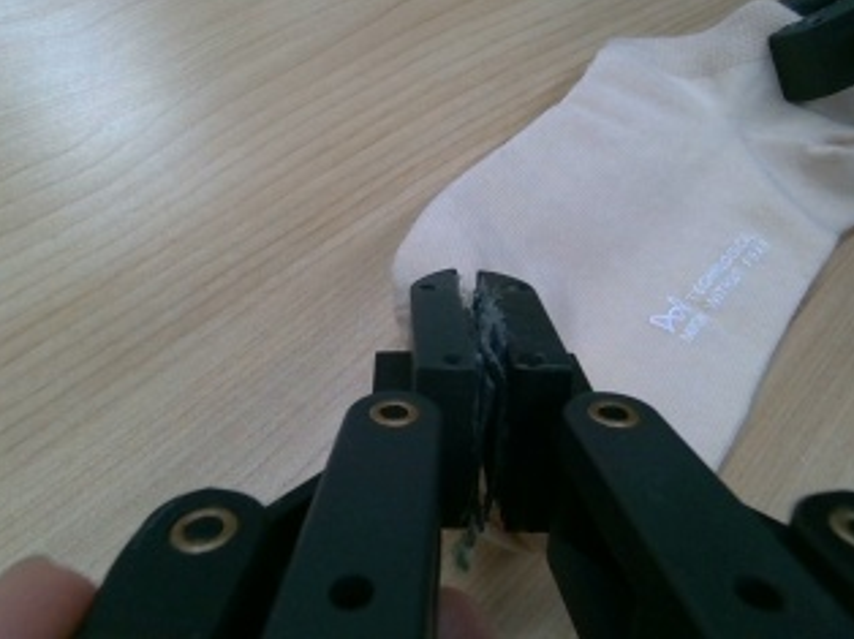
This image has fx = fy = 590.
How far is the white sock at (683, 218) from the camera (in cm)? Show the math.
Actual span ≈ 9.0 cm
Opposite edges: (533, 123), (804, 294)
Apparent span = sqrt((804 - 533)^2 + (294 - 123)^2) = 320 px
Depth = focal length * actual span / apparent span = 590 * 9.0 / 320 = 16.6 cm
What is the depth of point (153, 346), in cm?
13.6
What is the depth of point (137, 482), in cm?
12.0
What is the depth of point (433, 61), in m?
0.20
